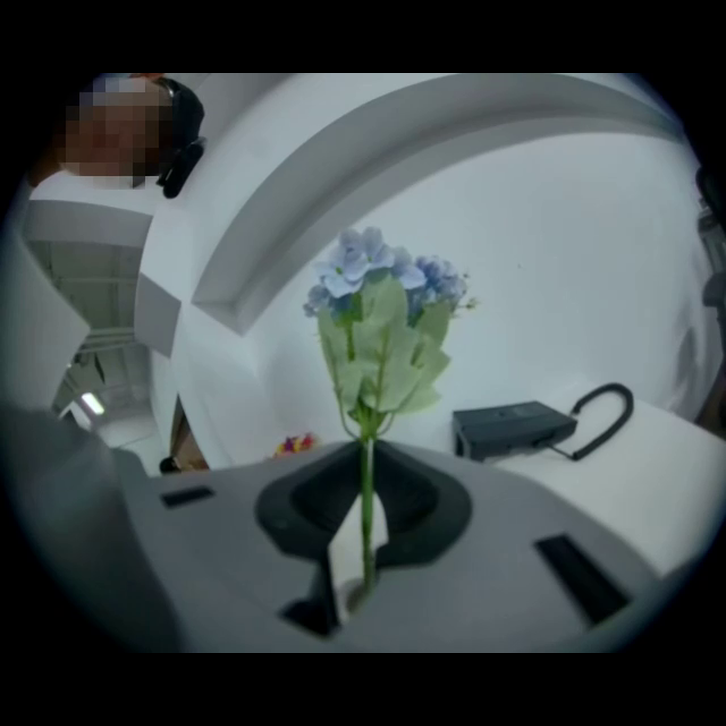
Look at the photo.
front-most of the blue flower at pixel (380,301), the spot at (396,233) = blue flower at pixel (380,301)
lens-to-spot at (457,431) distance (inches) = 10.4
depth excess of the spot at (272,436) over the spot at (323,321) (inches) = 14.2
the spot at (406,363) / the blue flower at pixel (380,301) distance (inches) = 1.6
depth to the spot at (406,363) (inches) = 4.0
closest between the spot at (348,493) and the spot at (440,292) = spot at (348,493)
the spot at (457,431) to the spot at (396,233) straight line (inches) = 16.3
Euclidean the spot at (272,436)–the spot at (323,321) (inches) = 20.6
